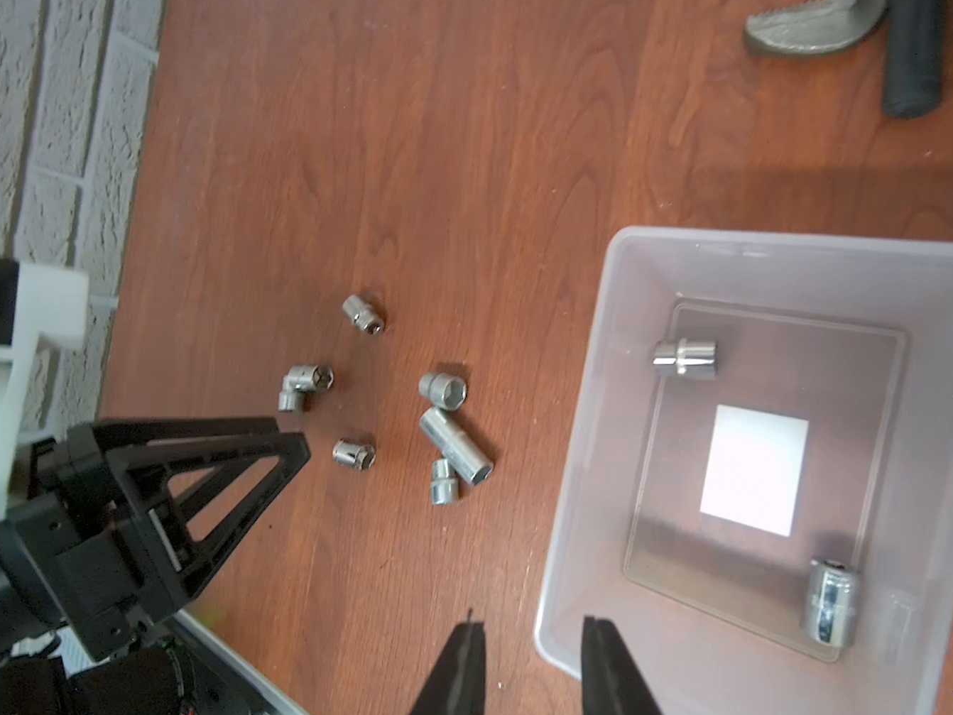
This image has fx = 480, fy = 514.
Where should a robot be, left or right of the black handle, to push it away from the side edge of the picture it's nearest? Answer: right
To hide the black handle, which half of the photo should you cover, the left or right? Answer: right
